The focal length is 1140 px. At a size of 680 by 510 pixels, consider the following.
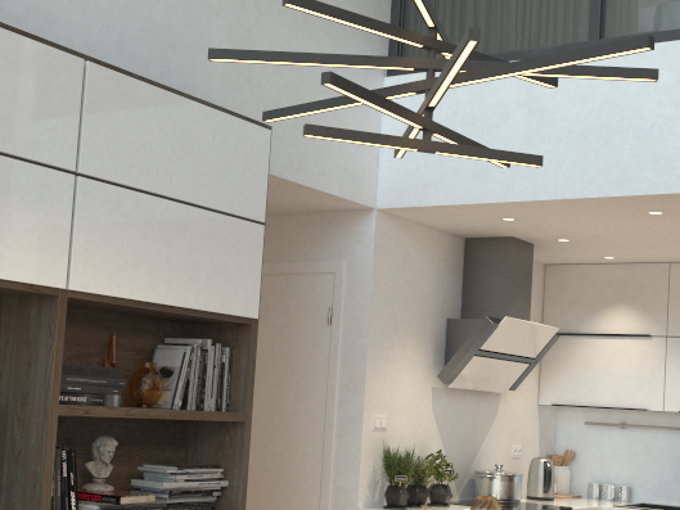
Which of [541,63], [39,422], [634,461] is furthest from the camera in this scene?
[634,461]

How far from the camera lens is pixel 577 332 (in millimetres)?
7433

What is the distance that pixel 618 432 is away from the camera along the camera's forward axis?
295 inches

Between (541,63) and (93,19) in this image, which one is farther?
(93,19)

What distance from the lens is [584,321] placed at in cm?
742

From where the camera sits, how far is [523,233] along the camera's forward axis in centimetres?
641

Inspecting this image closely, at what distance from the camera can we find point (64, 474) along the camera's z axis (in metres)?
3.91

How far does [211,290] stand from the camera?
4.39 meters

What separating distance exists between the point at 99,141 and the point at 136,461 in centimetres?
132

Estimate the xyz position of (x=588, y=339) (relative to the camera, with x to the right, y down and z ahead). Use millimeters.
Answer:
(1624, 555, 7381)

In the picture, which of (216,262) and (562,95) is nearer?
(216,262)

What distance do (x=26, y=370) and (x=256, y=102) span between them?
1.84 metres

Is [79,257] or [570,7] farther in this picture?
[570,7]

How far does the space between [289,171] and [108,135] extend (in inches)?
58.9

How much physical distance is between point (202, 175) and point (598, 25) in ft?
7.13

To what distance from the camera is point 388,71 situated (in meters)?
6.07

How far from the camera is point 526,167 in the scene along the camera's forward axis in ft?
18.0

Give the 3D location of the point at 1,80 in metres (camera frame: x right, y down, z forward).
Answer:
(-1.05, -0.54, 3.63)

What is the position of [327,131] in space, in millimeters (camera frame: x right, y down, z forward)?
(-29, -286, 2682)

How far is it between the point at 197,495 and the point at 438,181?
7.05ft

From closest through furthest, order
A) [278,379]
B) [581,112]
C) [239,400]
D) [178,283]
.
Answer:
1. [178,283]
2. [239,400]
3. [581,112]
4. [278,379]

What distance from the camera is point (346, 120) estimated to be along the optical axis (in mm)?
5762

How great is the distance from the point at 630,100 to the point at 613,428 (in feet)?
9.81
